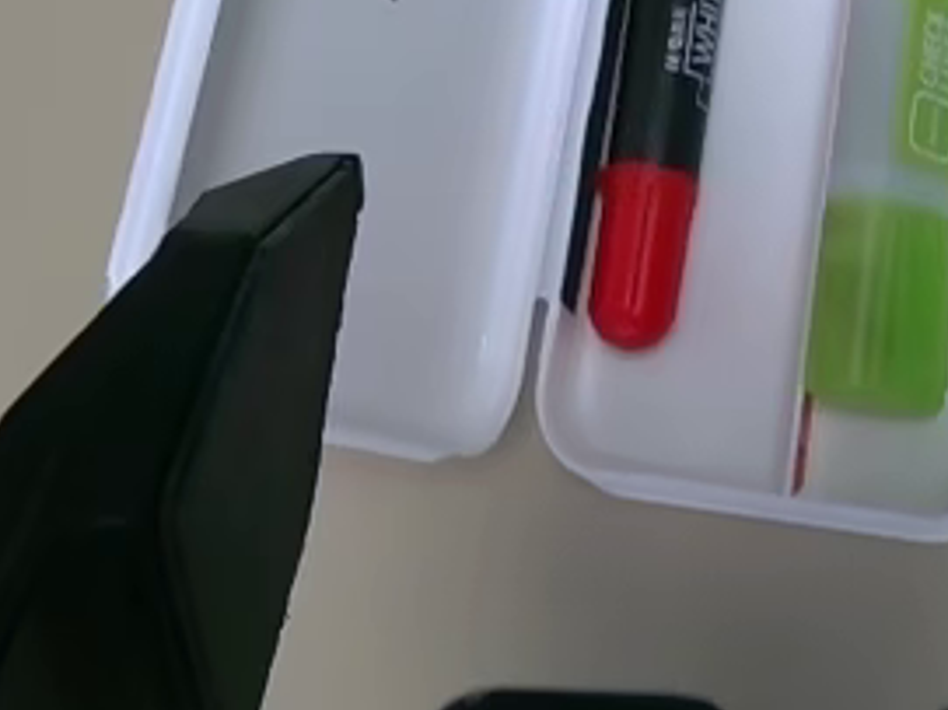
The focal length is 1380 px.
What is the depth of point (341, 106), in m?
0.224
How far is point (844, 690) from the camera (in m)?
0.235
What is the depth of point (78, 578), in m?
0.075
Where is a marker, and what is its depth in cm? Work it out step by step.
Position in the image: (680, 43)
Edges: (629, 38), (715, 50)
Size in the image = sqrt((715 - 629)**2 + (50 - 38)**2) = 87 px
Real size ~ 1.7 cm
Depth = focal length * real size / size in the image = 1380 * 1.7 / 87 = 27.0 cm
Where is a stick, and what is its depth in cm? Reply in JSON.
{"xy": [911, 145], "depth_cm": 24.3}
